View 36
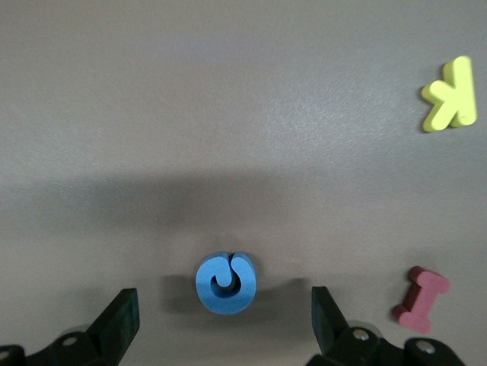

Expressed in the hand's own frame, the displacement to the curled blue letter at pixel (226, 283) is 0.1 cm to the right, 1.1 cm up and 1.2 cm back.
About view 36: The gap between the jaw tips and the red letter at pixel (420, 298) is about 10.2 cm.
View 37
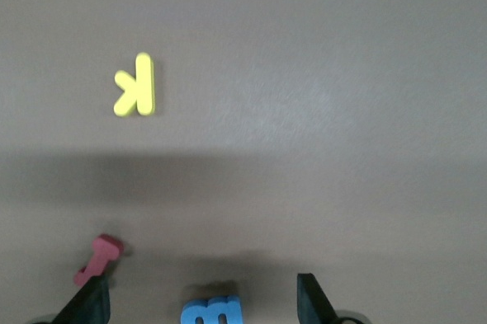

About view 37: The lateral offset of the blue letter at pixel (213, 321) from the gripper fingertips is 0.4 cm to the right.
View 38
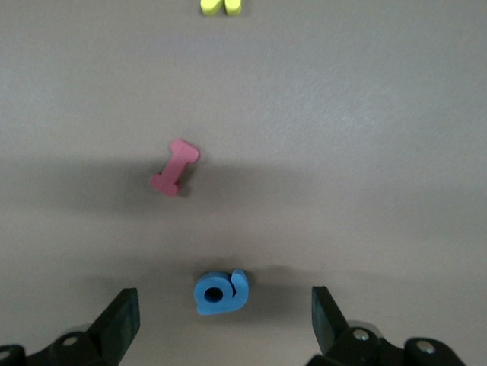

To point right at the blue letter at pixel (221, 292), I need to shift 0.4 cm to the left and 0.8 cm down.
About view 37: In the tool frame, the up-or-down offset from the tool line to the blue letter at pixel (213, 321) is 3.6 cm down.
